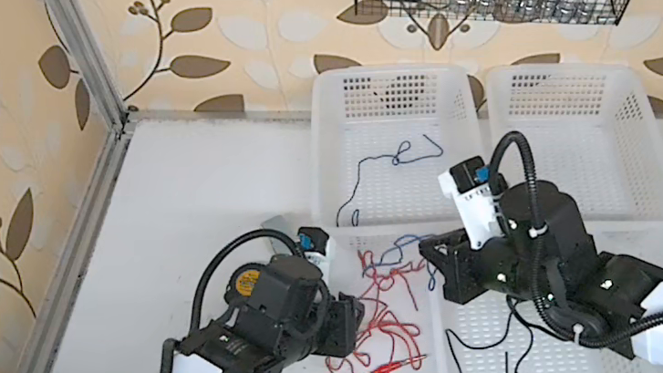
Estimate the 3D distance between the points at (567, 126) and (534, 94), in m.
0.086
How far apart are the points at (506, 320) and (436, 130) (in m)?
0.383
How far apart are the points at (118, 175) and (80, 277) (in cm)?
19.8
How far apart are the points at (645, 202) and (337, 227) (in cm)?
47.9
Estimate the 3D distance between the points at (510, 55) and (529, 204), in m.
0.634
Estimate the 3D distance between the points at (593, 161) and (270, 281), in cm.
70.1
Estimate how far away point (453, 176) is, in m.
0.710
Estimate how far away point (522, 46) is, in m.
1.147
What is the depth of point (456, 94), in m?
1.162
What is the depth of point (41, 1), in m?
1.038
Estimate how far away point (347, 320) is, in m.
0.757
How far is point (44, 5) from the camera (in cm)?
105.1
